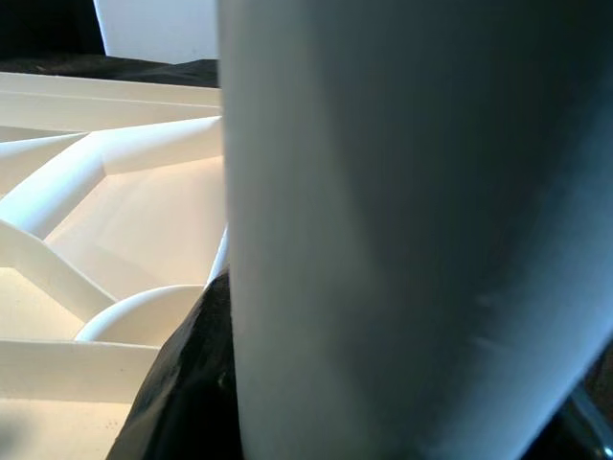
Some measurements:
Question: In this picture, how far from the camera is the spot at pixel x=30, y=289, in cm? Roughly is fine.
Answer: Approx. 17cm.

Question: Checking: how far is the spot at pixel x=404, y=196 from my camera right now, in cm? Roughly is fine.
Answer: Approx. 4cm.

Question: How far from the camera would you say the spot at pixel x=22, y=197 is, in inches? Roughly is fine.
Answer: Approx. 8in.

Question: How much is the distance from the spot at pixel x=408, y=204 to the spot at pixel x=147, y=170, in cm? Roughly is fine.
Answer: Approx. 27cm.

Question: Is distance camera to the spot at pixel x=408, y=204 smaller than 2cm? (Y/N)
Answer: N.

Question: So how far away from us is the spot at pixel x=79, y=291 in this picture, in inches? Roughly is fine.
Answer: Approx. 6in.

